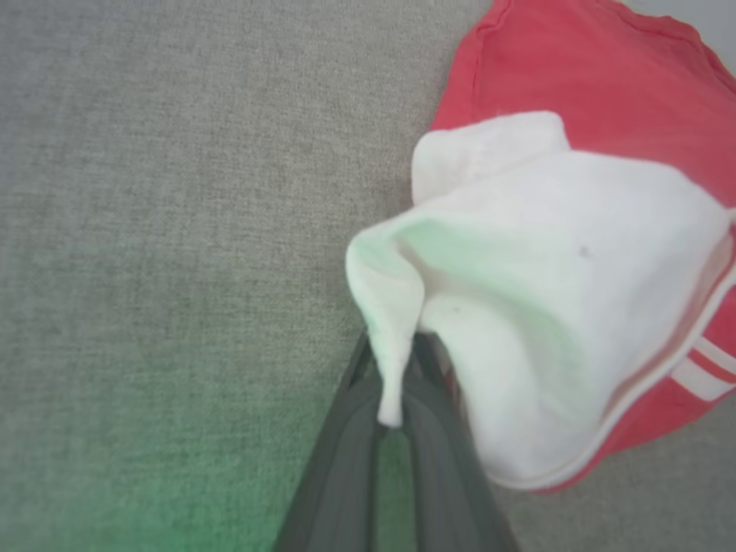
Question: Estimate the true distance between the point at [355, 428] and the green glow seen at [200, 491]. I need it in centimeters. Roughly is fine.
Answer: 5cm

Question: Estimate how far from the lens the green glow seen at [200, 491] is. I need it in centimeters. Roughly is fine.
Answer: 9cm

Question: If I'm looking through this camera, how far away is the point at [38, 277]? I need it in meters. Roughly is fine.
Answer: 0.09m

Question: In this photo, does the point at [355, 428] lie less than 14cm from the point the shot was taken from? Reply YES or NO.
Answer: YES

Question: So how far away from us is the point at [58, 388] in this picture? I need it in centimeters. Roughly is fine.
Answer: 9cm

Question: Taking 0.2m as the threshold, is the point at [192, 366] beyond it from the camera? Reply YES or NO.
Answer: NO

